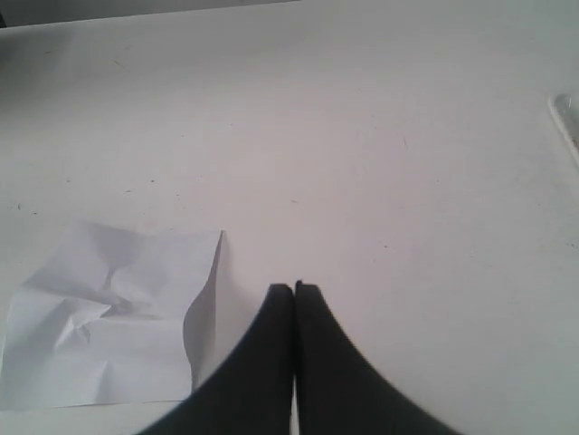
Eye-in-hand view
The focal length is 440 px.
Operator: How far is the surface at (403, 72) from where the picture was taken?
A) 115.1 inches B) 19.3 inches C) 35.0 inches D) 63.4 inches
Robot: B) 19.3 inches
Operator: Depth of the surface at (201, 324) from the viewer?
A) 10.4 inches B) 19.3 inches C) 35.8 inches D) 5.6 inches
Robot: A) 10.4 inches
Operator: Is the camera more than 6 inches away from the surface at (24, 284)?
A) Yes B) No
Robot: A) Yes
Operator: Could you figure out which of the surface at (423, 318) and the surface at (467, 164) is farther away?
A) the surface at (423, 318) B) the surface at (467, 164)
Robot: B) the surface at (467, 164)
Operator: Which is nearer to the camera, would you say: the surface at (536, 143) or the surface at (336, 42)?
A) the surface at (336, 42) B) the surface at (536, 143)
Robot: B) the surface at (536, 143)
